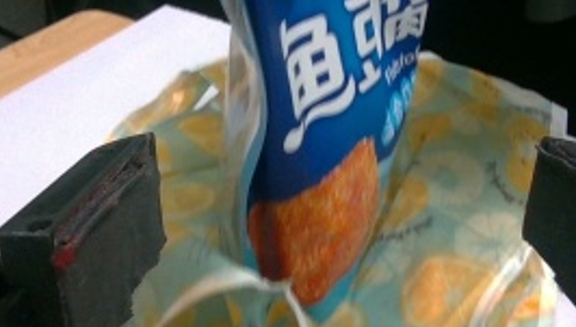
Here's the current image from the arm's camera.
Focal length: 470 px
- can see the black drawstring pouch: N
- the surface at <232, 3>–the surface at <50, 146> distance: 23 centimetres
- bag position in the image: <330, 94>
- the surface at <98, 35> depth (from camera): 47 centimetres
